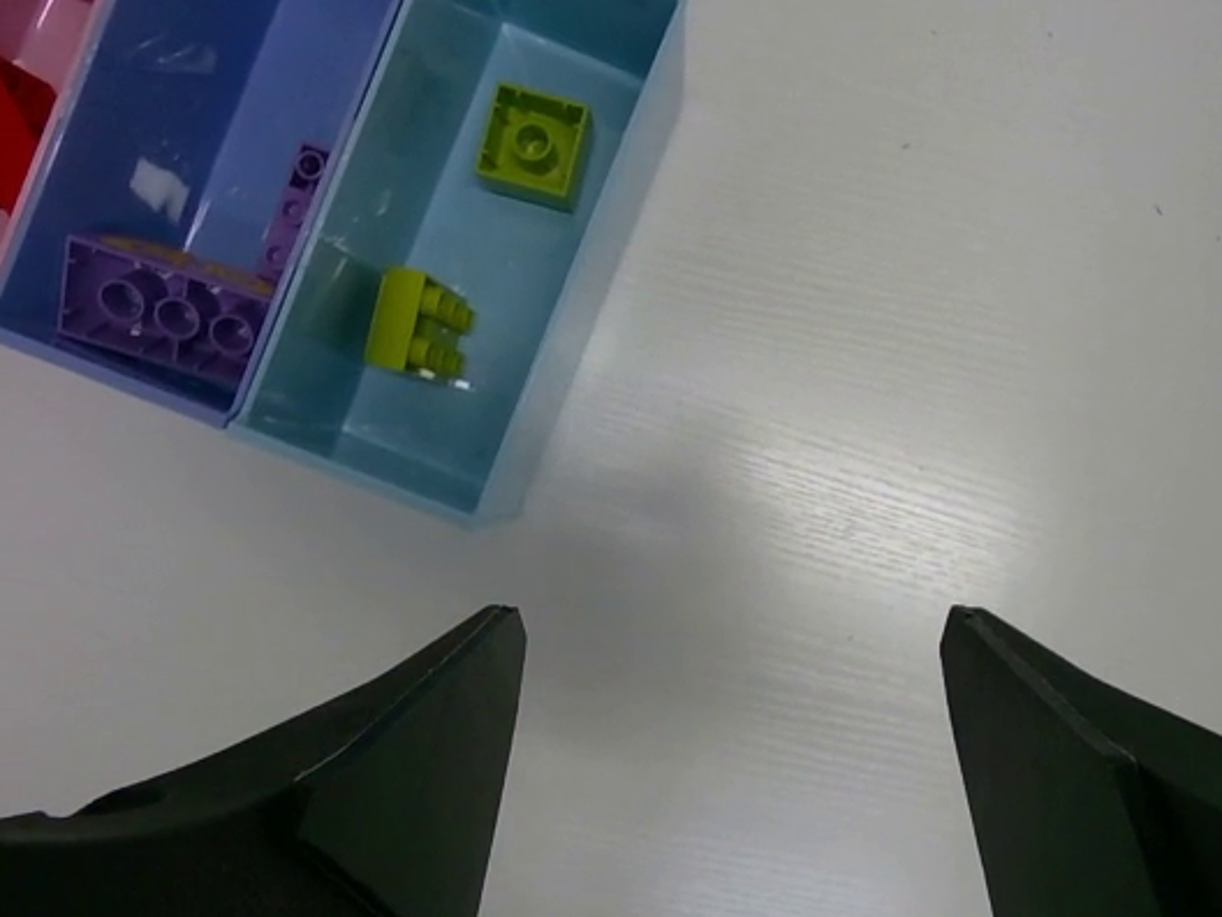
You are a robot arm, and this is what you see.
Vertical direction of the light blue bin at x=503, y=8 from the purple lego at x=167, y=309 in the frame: up
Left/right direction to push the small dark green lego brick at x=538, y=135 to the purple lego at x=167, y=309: left.
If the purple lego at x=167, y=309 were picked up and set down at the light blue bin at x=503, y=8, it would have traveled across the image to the right.
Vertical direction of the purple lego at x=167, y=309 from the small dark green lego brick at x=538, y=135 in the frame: down
